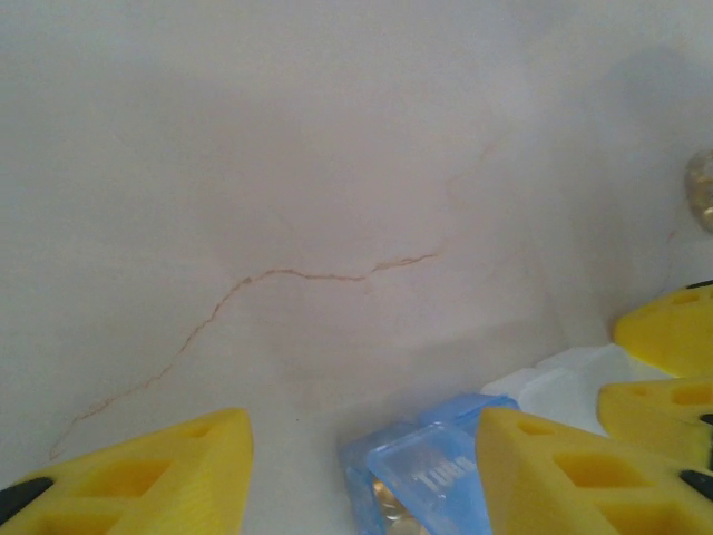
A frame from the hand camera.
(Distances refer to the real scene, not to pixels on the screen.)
* **the spot at pixel [657, 448] distance from the spot at pixel [267, 347]:** 116 mm
* **the spot at pixel [74, 244] to the spot at pixel [438, 327] dist:** 114 mm
* **camera proximity the spot at pixel [438, 327] vs the spot at pixel [267, 347]:** the spot at pixel [267, 347]
* **the spot at pixel [657, 448] camera distance:** 125 mm
* **farther of the spot at pixel [74, 244] and the spot at pixel [276, 61]:** the spot at pixel [276, 61]
